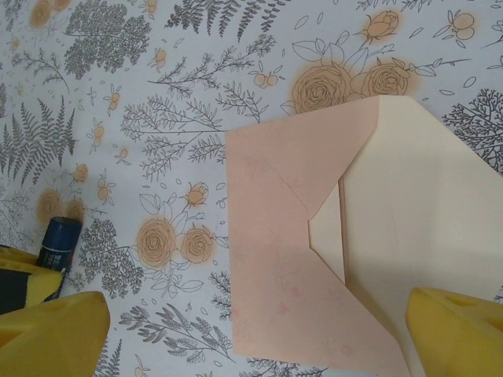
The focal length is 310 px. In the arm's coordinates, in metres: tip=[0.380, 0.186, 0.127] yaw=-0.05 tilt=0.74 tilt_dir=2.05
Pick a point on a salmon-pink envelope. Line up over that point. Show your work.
Salmon-pink envelope: at (291, 266)
Where the gripper would land: (328, 273)
Gap right in the image ~ -0.024 m
Gap up in the image ~ 0.004 m
Image right, in the arm's axes = (cos(yaw), sin(yaw)) = (cos(-0.05), sin(-0.05)) = (0.999, -0.050)
Image up, in the arm's axes = (-sin(yaw), cos(yaw)) = (0.050, 0.999)
Move = gap right * image right + gap up * image up = -0.024 * (0.999, -0.050) + 0.004 * (0.050, 0.999) = (-0.024, 0.005) m
Goal = tip + move = (0.380, 0.186) + (-0.024, 0.005) = (0.356, 0.191) m
Length of the move = sqrt((-0.024)**2 + 0.005**2) = 0.025 m
Lined up before moving (within 0.02 m)? 0.025 >= 0.02, so no
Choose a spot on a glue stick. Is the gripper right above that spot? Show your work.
Glue stick: at (59, 243)
Where the gripper would land: (328, 273)
Gap right in the image ~ -0.236 m
Gap up in the image ~ 0.022 m
Image right, in the arm's axes = (cos(yaw), sin(yaw)) = (cos(-0.05), sin(-0.05)) = (0.999, -0.050)
Image up, in the arm's axes = (-sin(yaw), cos(yaw)) = (0.050, 0.999)
Move = gap right * image right + gap up * image up = -0.236 * (0.999, -0.050) + 0.022 * (0.050, 0.999) = (-0.235, 0.034) m
Goal = tip + move = (0.380, 0.186) + (-0.235, 0.034) = (0.145, 0.220) m
Length of the move = sqrt((-0.235)**2 + 0.034**2) = 0.237 m
Lined up (within 0.02 m)? 0.237 >= 0.02, so no
